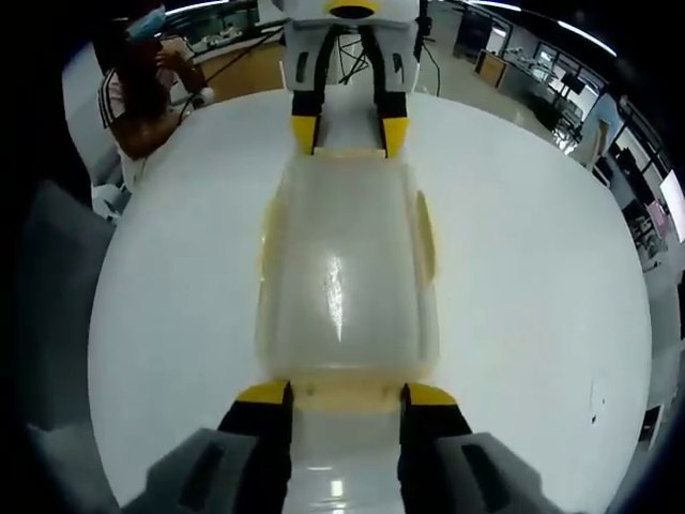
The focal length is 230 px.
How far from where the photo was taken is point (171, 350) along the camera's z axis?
0.126m

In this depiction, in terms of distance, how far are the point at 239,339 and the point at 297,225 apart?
0.279ft

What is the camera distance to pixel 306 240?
0.456 ft

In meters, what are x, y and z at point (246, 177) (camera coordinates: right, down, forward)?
(-0.092, -0.092, 0.184)

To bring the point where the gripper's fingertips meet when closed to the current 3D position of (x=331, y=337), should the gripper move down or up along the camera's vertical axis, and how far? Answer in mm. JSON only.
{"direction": "up", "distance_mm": 21}

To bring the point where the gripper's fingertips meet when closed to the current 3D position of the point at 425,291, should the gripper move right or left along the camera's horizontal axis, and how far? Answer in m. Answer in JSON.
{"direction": "right", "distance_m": 0.040}

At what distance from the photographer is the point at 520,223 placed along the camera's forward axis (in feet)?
0.580

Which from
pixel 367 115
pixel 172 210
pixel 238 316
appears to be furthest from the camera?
pixel 367 115

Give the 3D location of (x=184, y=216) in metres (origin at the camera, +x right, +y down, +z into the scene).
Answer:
(-0.150, -0.054, 0.168)

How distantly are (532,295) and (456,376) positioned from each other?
108 mm

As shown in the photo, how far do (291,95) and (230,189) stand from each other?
0.673 ft

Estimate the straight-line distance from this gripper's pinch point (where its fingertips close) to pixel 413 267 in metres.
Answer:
0.068

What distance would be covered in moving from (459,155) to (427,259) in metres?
0.162

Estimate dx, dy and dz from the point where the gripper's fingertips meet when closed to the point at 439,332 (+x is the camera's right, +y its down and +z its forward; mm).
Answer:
(51, -17, 7)

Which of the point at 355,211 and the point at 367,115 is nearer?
the point at 355,211

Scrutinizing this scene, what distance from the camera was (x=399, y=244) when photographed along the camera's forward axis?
0.139 metres

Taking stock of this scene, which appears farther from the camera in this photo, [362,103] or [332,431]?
[362,103]

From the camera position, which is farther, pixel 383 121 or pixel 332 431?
pixel 383 121

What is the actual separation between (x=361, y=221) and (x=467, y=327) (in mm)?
104

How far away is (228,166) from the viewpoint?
7.53 inches

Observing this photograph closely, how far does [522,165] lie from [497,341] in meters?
0.266

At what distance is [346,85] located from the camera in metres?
0.271

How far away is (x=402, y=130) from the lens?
155 mm

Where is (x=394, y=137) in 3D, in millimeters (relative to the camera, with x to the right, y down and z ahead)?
(42, -115, 161)

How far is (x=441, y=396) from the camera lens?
0.085 m

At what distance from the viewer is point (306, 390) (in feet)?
0.361

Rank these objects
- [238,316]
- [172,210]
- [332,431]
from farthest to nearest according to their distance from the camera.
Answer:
[172,210]
[238,316]
[332,431]
